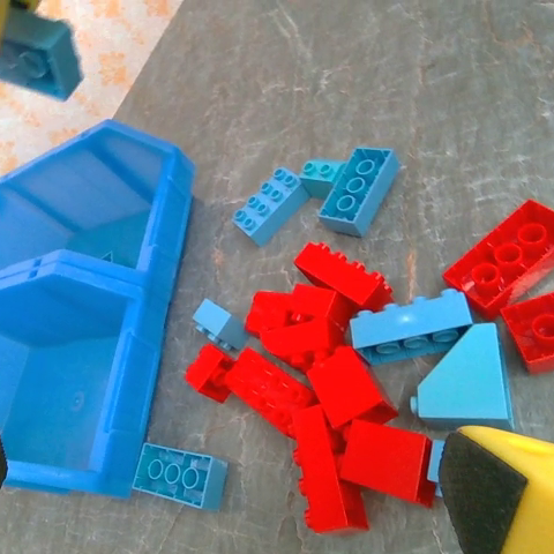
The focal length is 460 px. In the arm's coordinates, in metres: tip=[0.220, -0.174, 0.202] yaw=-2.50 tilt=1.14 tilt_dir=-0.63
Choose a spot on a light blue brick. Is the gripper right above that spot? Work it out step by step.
Light blue brick: at (421, 328)
Where the gripper would land: (437, 528)
Error right in the picture ≈ 0.022 m (as if seen from straight overhead; perspective puts the point's pixel left of the landing spot)
Error up in the picture ≈ 0.092 m
Picture right, in the arm's axes = (cos(yaw), sin(yaw)) = (cos(-2.50), sin(-2.50)) = (-0.801, -0.598)
Picture up, in the arm's axes = (-sin(yaw), cos(yaw)) = (0.598, -0.801)
Move = error right · picture right + error up · picture up = 0.022 · (-0.801, -0.598) + 0.092 · (0.598, -0.801) = (0.037, -0.087) m
Goal = tip + move = (0.220, -0.174) + (0.037, -0.087) = (0.257, -0.261) m
Distance to move = √(0.037² + (-0.087)²) = 0.095 m
Lined up (within 0.02 m)? 0.095 ≥ 0.02, so no
